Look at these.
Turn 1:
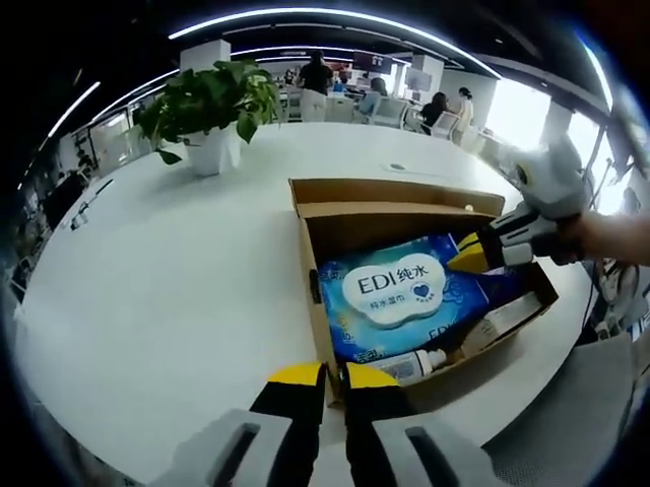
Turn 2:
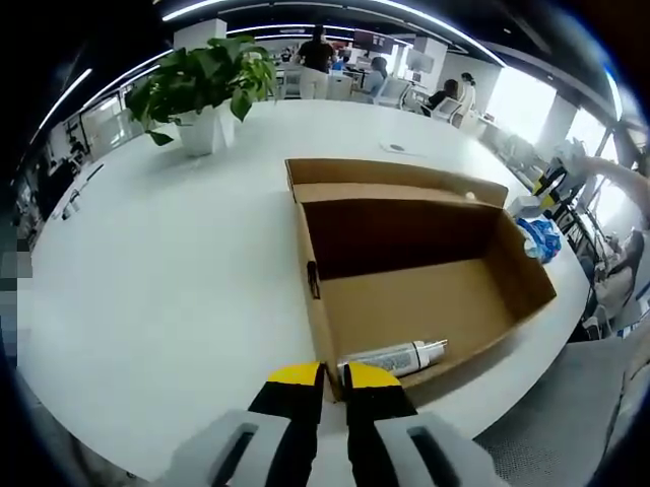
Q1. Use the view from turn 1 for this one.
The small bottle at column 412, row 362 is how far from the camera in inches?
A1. Maybe 6.6 inches.

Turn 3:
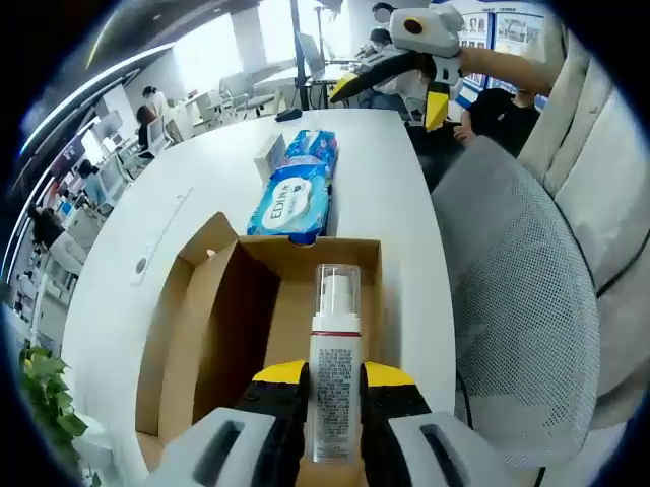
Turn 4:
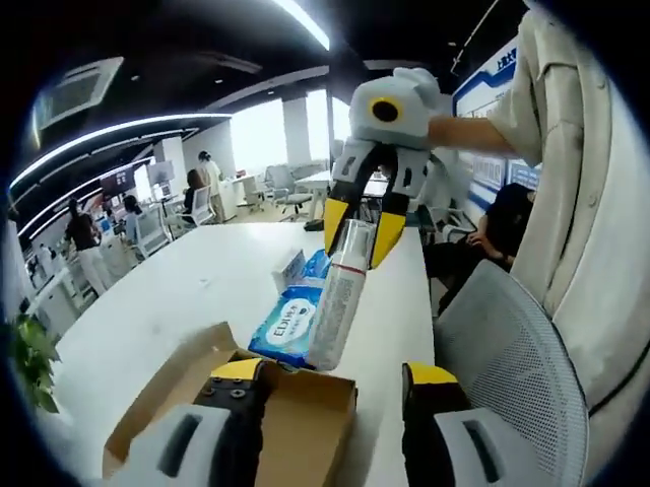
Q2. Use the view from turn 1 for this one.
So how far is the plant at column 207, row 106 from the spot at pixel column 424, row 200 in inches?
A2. Estimated: 18.5 inches.

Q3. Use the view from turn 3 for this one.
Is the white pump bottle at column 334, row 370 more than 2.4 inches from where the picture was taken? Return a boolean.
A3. True

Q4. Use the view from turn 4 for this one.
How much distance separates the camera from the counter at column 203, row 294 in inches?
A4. Maybe 19.2 inches.

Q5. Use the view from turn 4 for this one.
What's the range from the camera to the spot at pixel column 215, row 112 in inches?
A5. 132.7 inches.

